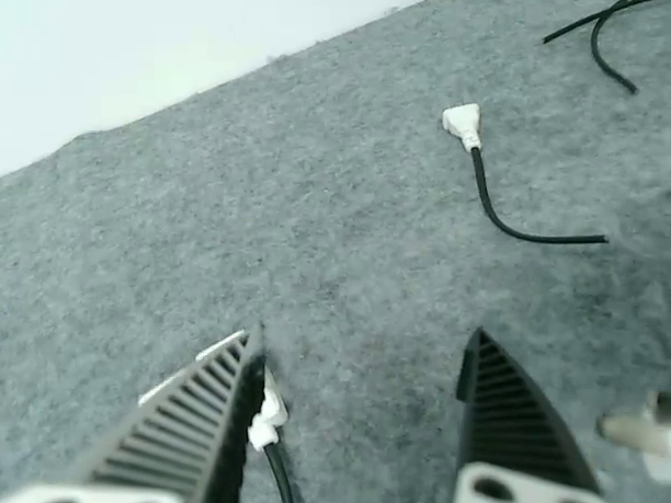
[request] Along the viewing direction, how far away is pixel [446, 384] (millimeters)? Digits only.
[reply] 224
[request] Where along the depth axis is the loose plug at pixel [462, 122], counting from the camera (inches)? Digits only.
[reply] 12.1
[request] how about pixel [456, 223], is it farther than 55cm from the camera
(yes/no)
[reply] No.
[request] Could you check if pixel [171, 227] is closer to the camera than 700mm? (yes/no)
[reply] Yes.
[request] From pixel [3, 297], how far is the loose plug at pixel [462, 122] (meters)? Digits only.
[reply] 0.352
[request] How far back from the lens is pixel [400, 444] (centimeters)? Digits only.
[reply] 21.5
